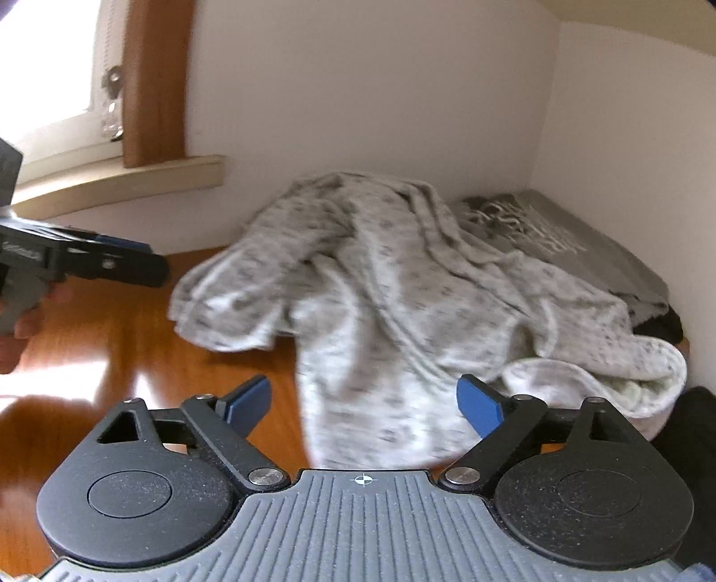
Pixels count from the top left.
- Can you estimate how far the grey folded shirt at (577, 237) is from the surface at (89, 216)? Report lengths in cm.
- About 66.8 centimetres apart.
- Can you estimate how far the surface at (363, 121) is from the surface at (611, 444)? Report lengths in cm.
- About 43.1 centimetres apart.
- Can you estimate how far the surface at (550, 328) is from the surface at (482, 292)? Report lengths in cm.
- About 9.5 centimetres apart.
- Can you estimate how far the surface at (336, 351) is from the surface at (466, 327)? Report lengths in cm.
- About 10.5 centimetres apart.
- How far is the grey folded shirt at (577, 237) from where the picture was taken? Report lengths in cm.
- 43.9 centimetres or so.
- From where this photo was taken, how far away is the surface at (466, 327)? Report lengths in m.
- Approximately 0.262 metres.
